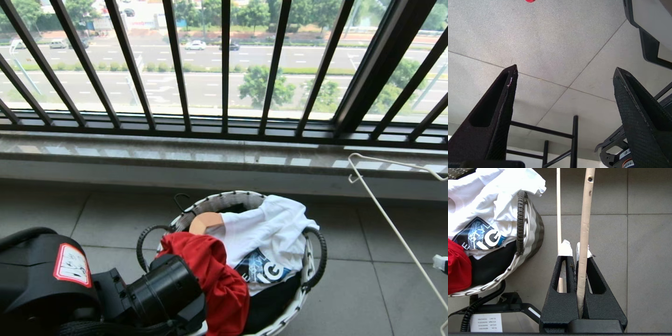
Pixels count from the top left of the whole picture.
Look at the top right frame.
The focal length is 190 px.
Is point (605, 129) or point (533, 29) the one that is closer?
point (533, 29)

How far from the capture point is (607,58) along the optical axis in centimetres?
75.7

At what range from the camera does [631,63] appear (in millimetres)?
801

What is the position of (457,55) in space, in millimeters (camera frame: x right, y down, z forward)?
(-392, -109, 697)

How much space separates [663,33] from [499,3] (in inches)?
17.54

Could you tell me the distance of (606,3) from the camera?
1.889 feet

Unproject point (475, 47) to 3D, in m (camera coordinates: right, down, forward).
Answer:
(-0.308, -0.135, 0.674)

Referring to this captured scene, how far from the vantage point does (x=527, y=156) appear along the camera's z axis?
120.3 centimetres

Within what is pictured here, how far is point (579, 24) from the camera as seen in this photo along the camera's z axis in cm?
62.3

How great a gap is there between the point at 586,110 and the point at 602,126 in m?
0.27

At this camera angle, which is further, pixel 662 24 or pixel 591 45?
pixel 591 45

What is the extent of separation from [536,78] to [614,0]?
0.43 meters

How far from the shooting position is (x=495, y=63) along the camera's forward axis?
2.438ft

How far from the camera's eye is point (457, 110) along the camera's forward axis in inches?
39.45

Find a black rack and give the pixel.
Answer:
(572, 149)

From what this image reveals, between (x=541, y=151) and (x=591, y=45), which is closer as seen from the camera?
(x=591, y=45)

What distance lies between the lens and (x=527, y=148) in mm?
1275

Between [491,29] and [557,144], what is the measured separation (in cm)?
102.5
